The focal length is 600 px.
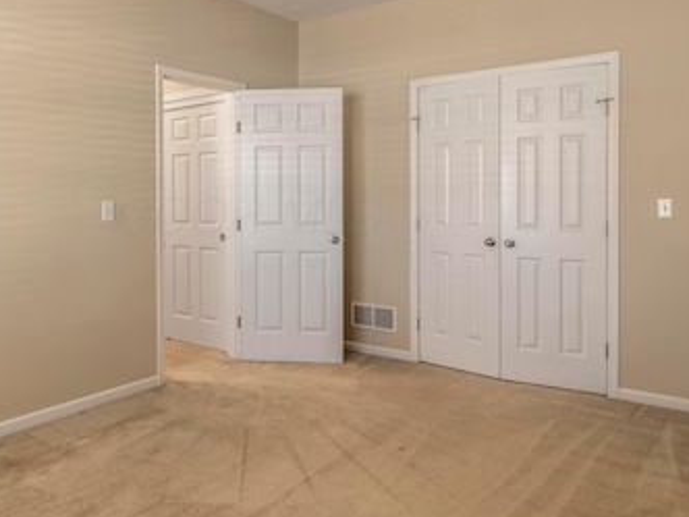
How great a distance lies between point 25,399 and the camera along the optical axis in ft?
9.91

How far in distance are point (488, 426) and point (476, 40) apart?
2492 mm

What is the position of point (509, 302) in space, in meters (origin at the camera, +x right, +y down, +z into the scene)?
(1.05, 0.27, 4.23)

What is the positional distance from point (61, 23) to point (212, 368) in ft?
8.15

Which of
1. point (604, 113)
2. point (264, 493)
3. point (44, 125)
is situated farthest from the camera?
point (604, 113)

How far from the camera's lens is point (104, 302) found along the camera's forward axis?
11.2ft

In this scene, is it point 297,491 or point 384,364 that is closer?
point 297,491

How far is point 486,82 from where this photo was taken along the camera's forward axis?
417cm

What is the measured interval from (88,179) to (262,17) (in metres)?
2.08

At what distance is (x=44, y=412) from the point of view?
10.2 ft

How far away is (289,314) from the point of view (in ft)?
14.9

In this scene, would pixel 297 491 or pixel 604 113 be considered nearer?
pixel 297 491

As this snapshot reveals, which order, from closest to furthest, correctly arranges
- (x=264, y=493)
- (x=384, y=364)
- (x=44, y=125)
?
1. (x=264, y=493)
2. (x=44, y=125)
3. (x=384, y=364)

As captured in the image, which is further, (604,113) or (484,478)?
(604,113)

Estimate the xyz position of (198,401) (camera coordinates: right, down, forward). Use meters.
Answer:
(-0.89, 0.85, 3.57)

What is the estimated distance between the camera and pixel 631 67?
12.3 feet

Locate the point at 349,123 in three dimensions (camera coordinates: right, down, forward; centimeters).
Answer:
(2, -107, 476)

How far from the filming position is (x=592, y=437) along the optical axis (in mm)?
3341

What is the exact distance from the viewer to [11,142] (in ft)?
9.28

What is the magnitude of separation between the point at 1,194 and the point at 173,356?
2.10 meters

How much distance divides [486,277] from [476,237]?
0.27m

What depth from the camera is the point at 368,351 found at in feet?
15.9

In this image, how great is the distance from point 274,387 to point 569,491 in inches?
71.1
